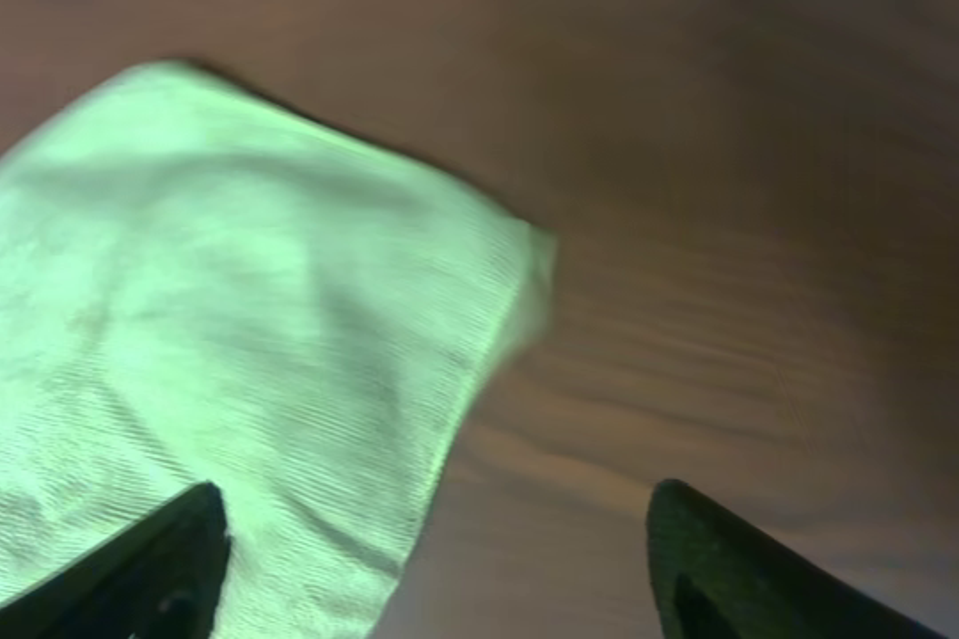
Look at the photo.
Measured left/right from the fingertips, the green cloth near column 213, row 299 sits nine centimetres to the left.
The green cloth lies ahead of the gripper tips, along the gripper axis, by fourteen centimetres.
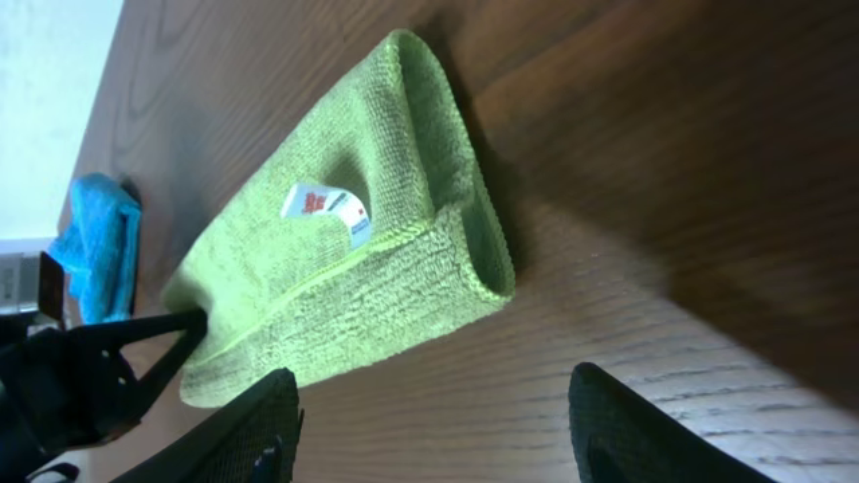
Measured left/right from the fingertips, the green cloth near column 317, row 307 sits five centimetres to the left.
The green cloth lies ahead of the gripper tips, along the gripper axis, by nine centimetres.
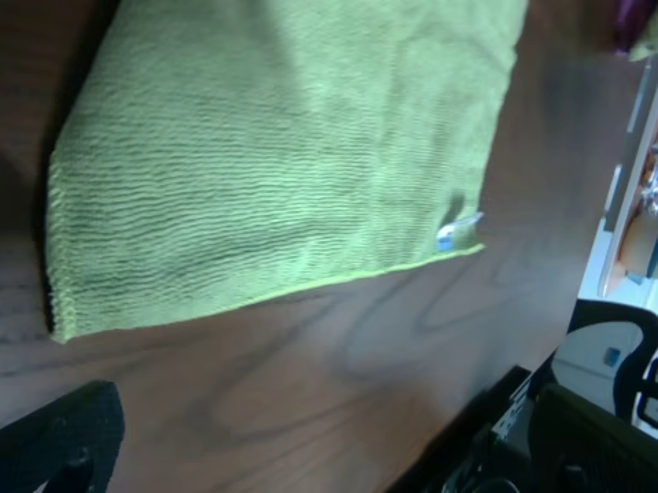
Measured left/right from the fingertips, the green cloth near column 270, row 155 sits two centimetres to the left.
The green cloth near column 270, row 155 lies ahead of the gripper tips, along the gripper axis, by ten centimetres.
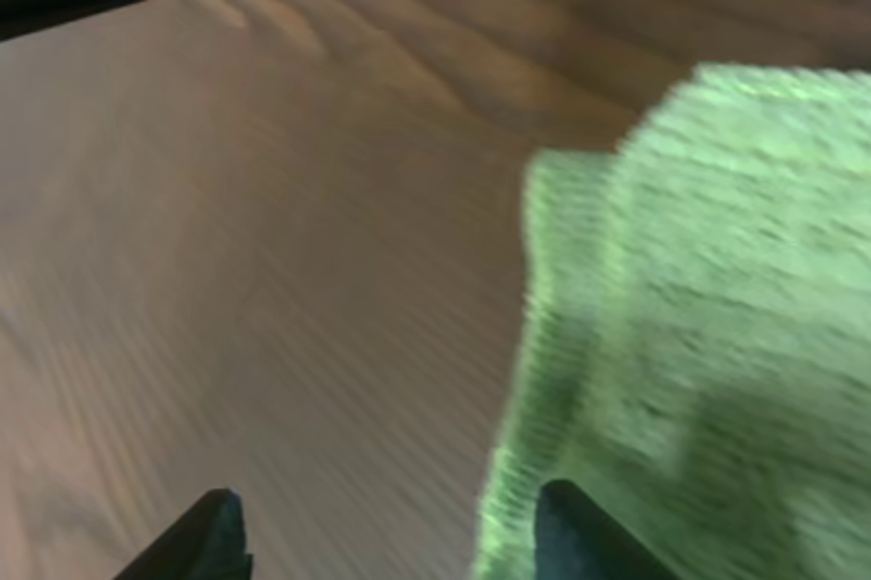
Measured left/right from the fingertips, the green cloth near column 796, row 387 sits five centimetres to the right.
